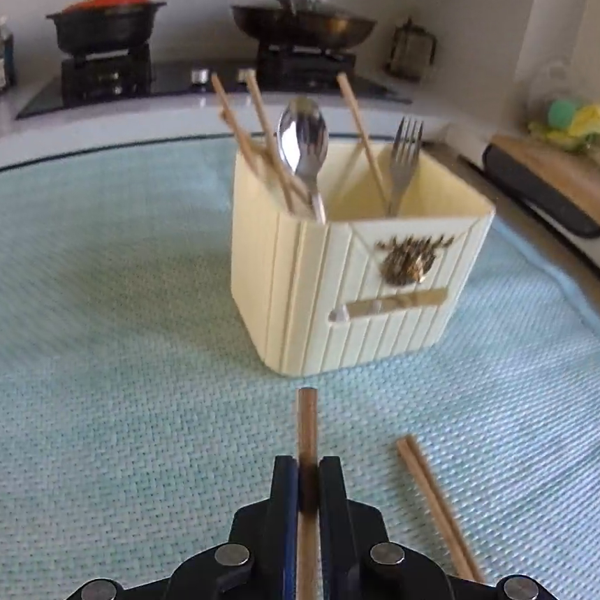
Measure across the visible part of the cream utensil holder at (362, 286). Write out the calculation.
Physical size ≈ 17.7 cm
Edges: (231, 257), (476, 257)
Size in the image = 476 − 231 = 245 px
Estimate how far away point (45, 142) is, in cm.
49.8
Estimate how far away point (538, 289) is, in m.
0.435
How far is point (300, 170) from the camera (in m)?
0.295
